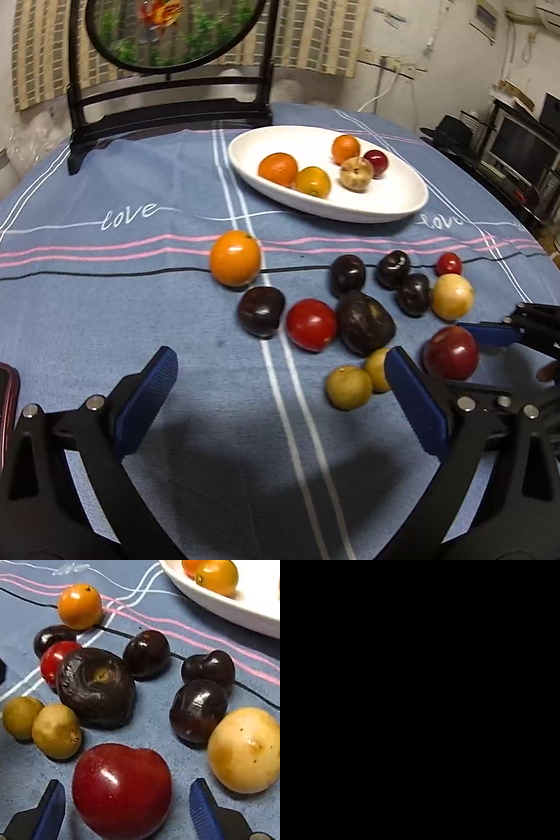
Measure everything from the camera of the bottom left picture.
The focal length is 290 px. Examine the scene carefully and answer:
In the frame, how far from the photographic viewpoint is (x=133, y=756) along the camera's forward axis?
108 millimetres

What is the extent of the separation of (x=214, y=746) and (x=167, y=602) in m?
0.17

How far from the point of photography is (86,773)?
4.13 inches

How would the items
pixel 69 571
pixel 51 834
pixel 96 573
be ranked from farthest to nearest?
1. pixel 69 571
2. pixel 96 573
3. pixel 51 834

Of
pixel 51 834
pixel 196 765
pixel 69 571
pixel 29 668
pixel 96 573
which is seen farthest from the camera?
pixel 69 571

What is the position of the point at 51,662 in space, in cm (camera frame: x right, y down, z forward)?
(-5.5, -2.4, 17.4)

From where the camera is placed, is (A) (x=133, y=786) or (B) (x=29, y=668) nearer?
(A) (x=133, y=786)

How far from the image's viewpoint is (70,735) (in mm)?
141

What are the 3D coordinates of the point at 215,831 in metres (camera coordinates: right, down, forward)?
(0.025, 0.042, 0.083)

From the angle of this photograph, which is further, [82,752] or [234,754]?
[82,752]

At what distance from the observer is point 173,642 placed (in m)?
0.21

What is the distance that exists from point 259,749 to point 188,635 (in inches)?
5.02

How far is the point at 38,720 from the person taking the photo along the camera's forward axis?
0.464ft

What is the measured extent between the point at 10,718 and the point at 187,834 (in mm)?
110

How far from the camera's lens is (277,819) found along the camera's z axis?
0.375 ft

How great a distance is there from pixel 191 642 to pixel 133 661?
0.05m

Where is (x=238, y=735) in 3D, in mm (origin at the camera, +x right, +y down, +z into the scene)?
(40, 14, 111)

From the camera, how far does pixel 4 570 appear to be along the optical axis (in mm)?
376

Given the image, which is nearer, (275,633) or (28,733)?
(28,733)

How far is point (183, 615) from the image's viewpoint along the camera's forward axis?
0.23 m

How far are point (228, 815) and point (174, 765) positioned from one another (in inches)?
2.13

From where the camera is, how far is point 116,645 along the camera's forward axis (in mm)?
216
